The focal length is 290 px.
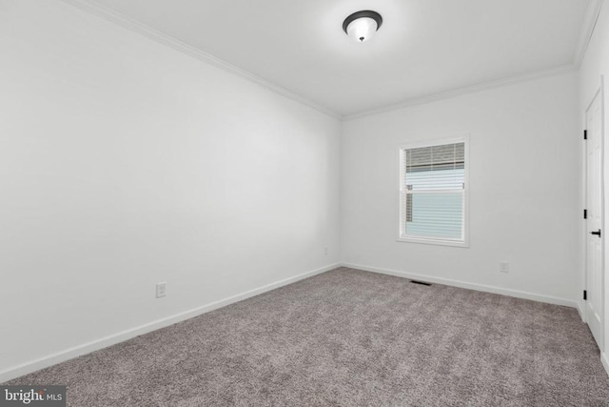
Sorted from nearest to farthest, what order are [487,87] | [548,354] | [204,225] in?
[548,354] < [204,225] < [487,87]

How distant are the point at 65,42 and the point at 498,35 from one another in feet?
11.6

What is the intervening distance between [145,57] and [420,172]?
374 cm

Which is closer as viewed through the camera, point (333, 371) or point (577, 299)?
point (333, 371)

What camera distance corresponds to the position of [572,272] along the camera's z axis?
10.5 ft

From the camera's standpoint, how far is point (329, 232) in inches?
192

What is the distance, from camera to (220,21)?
2486mm

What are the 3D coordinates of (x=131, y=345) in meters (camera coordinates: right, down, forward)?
(-1.37, 1.13, 2.32)

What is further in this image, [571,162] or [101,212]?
[571,162]

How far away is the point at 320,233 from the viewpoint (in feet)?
15.3

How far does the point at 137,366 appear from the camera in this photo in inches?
79.7

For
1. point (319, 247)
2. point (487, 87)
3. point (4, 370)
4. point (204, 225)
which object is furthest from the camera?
point (319, 247)

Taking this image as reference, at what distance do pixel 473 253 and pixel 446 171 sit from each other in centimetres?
117

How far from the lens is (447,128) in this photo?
402 centimetres

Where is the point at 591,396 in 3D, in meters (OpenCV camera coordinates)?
(1.69, 1.13, 1.72)

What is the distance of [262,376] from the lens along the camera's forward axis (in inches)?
74.9

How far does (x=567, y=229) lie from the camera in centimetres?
322

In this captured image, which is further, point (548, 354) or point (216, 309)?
point (216, 309)

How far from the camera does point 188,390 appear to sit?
176 centimetres

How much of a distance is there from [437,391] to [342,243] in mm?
3388

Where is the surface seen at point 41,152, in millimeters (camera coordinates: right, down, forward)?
(-1805, -346, 2000)

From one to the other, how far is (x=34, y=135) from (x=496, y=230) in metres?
4.61

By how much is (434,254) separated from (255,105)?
3172mm
